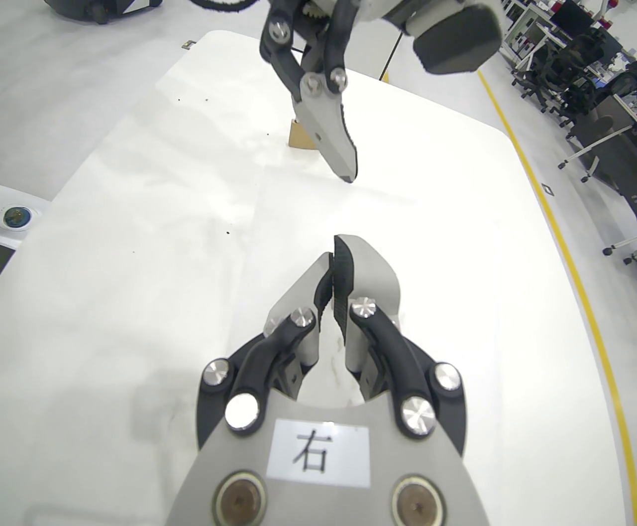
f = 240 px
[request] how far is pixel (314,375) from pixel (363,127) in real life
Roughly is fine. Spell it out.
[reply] thirteen inches
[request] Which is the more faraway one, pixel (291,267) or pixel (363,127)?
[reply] pixel (363,127)
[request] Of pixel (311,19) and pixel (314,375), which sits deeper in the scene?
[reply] pixel (314,375)
